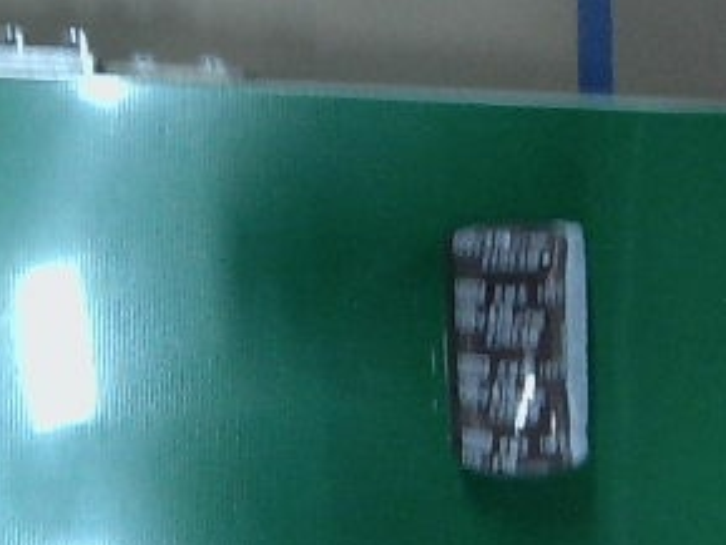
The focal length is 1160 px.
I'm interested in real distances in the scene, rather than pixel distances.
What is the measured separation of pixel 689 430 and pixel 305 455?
0.298 feet

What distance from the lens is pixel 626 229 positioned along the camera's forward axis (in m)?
0.27

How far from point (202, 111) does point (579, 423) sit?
0.11 m

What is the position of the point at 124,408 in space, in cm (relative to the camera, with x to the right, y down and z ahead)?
(-5.6, 3.2, 27.4)

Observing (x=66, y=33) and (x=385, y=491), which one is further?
(x=66, y=33)

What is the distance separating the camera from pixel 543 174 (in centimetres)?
27.0

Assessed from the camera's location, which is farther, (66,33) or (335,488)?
(66,33)

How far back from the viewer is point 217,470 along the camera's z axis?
27.6cm

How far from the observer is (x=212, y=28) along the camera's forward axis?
1.093 feet

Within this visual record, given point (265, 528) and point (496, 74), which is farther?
point (496, 74)

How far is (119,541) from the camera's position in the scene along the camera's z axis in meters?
0.28

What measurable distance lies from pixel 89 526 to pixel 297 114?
110 millimetres

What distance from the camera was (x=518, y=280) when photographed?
26.1 cm

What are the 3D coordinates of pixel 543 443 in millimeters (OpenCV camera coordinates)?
(40, 38, 264)

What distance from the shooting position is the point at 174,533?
27.8 cm

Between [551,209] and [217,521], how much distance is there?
10.8 centimetres

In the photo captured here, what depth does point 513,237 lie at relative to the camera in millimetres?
261

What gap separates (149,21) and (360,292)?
115 mm

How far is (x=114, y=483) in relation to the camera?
27.6 cm

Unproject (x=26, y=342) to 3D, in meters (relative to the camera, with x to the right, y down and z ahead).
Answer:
(-0.079, 0.017, 0.271)

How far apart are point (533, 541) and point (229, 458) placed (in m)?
0.07
